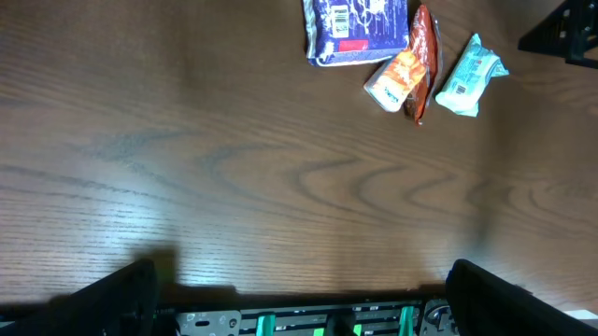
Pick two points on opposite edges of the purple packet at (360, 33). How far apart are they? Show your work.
Physical size ≈ 12.5 cm
Opposite edges: (307, 33), (408, 33)
Size in the image = 408 − 307 = 101 px
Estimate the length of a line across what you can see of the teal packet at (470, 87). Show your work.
Physical size ≈ 10.5 cm
Opposite edges: (455, 113), (492, 52)
Size in the image = √((492 − 455)² + (113 − 52)²) = 71 px
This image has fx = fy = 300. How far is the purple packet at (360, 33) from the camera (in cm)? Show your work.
Depth = focal length × physical size ÷ size in the image = 300 × 12.5 ÷ 101 = 37.1 cm
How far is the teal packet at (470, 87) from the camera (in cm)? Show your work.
Depth = focal length × physical size ÷ size in the image = 300 × 10.5 ÷ 71 = 44.4 cm
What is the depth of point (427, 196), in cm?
50.1
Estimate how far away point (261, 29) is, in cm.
35.7
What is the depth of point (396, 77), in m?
0.403
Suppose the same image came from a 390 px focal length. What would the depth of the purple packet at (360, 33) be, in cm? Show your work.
Depth = focal length × physical size ÷ size in the image = 390 × 12.5 ÷ 101 = 48.3 cm
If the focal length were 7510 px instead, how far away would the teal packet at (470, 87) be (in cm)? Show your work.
Depth = focal length × physical size ÷ size in the image = 7510 × 10.5 ÷ 71 = 1110.6 cm
